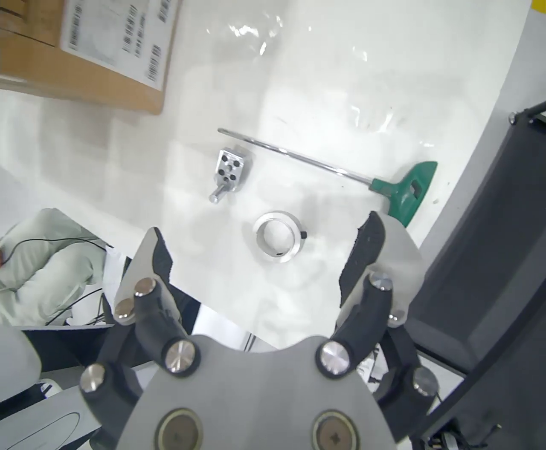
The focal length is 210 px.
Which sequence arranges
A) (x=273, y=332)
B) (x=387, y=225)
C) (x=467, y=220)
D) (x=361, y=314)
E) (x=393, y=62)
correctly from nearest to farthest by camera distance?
(x=361, y=314)
(x=387, y=225)
(x=393, y=62)
(x=273, y=332)
(x=467, y=220)

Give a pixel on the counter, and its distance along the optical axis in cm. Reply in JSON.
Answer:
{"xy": [340, 85], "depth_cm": 16.0}

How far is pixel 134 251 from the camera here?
0.287 metres

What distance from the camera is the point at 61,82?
140mm

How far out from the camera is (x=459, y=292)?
1.929 ft

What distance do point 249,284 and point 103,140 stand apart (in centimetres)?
27.2

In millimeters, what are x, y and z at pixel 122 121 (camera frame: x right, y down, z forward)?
(-178, -119, 251)

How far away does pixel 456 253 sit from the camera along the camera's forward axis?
1.908 ft

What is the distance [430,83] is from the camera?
137mm

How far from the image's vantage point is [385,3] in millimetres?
136

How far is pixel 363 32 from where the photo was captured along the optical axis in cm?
14.6

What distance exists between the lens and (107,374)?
61 mm

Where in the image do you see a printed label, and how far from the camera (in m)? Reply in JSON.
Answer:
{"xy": [114, 38], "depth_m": 0.159}

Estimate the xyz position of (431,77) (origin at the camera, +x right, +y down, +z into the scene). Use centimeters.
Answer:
(12.3, -10.1, 13.6)

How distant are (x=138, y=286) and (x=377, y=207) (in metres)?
0.172

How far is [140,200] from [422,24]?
33.2cm

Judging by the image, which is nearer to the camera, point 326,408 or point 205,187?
point 326,408

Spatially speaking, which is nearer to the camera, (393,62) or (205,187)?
(393,62)

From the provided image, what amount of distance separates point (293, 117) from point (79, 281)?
0.882 meters
